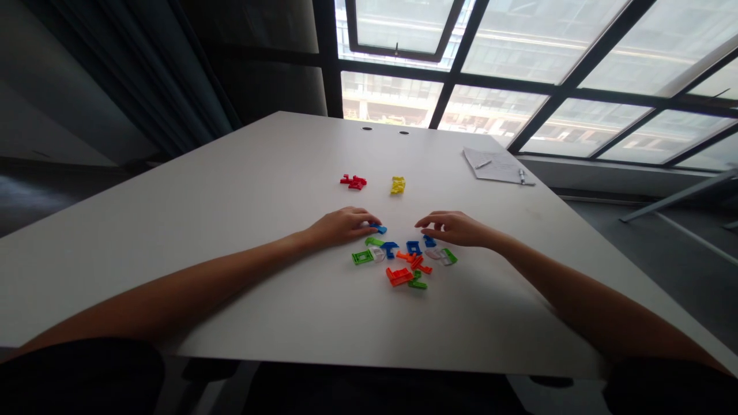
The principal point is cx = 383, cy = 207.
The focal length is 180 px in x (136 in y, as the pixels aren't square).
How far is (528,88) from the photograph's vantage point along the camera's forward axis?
4.132 feet

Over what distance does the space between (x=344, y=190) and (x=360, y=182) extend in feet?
0.187

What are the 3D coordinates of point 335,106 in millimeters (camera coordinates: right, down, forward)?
(-374, -1041, 1397)

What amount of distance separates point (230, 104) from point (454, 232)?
199.2cm

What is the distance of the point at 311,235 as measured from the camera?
316mm

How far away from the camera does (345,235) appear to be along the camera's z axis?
1.123ft

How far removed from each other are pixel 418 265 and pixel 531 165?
1878mm

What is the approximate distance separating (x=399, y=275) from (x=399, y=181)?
34.8 centimetres

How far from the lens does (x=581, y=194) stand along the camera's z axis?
74.62 inches

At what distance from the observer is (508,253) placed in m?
0.291

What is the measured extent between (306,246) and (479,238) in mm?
296

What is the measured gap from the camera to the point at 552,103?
134.7cm

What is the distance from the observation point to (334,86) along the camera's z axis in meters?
1.309

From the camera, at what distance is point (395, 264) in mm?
340

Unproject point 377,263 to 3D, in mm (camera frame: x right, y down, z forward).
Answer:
(-12, 140, 339)

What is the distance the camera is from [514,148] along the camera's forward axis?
1680 millimetres

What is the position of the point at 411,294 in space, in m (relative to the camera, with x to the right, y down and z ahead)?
(0.047, 0.197, 0.304)
